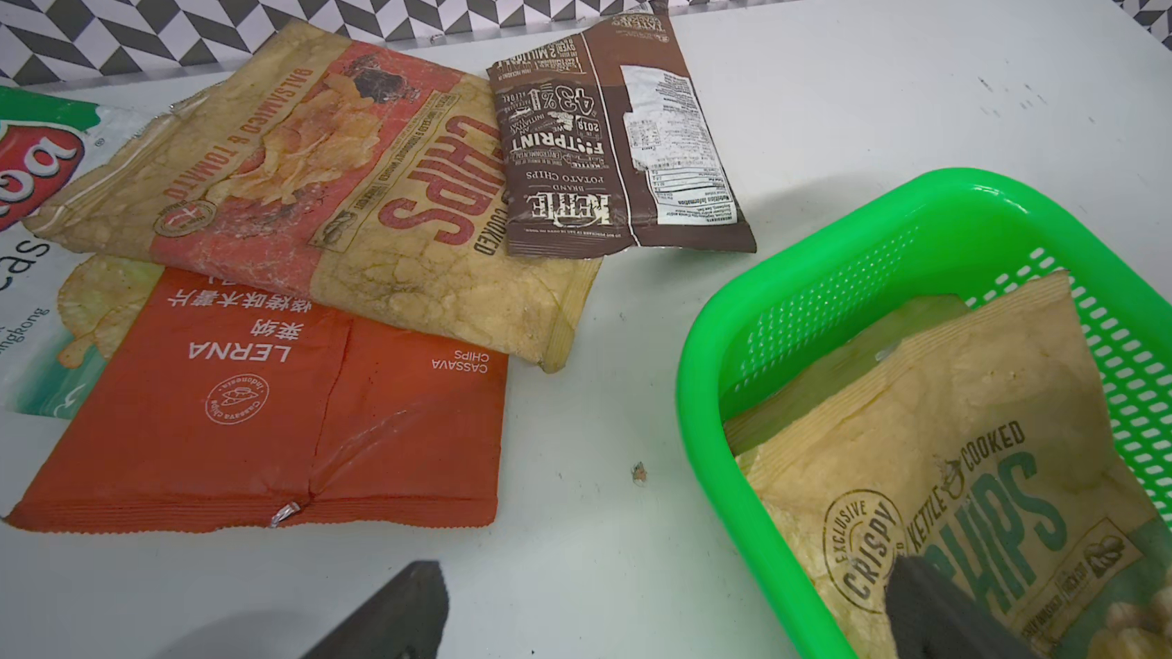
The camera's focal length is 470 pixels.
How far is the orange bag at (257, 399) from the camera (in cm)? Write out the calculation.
True size ≈ 11.6 cm
Opposite edges: (253, 527), (262, 289)
Size in pixels = √((262 − 253)² + (527 − 289)²) = 238 px
Depth = focal length × true size ÷ size in pixels = 470 × 11.6 ÷ 238 = 22.9 cm
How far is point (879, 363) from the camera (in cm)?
23.2
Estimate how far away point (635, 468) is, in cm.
26.6
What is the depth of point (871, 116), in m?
0.43
